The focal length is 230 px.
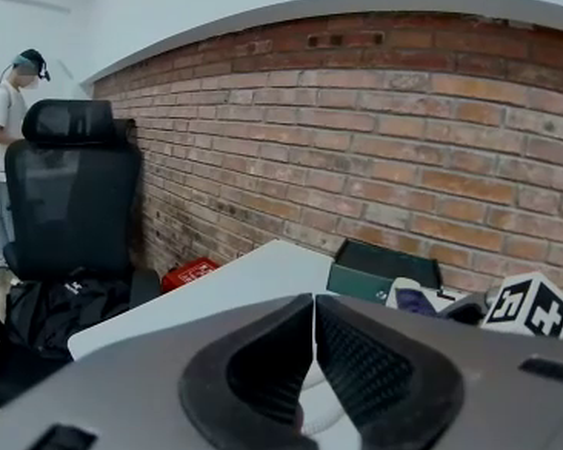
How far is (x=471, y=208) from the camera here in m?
0.44

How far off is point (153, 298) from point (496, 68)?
1.05 m

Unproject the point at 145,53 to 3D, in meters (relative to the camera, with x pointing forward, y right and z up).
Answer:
(0.911, -0.728, 0.825)

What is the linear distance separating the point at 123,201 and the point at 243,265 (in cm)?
53.8

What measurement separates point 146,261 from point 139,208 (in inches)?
13.77

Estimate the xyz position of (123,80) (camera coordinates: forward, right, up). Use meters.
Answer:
(1.287, -1.138, 0.935)

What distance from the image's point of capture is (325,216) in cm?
67.0

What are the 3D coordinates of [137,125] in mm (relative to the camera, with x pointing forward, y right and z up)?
(1227, -887, 559)

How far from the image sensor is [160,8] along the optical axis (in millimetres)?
711

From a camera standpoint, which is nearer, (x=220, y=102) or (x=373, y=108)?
(x=373, y=108)

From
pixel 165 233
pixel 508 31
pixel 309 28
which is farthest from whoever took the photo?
pixel 165 233

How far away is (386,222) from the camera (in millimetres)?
572

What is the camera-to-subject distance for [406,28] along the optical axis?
1.307ft

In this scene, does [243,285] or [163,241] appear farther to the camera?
[163,241]

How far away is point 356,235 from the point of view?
24.81 inches

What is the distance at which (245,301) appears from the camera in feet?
1.60

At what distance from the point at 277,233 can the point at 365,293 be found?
37.4 centimetres

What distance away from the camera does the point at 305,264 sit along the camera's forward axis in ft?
2.13

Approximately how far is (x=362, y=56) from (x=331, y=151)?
10.99 inches

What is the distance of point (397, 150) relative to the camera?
508mm

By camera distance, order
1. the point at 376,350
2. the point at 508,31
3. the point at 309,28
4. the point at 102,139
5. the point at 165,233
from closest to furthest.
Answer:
the point at 376,350 → the point at 508,31 → the point at 309,28 → the point at 102,139 → the point at 165,233

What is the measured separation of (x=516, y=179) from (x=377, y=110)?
0.38 m

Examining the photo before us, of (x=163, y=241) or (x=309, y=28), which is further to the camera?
(x=163, y=241)
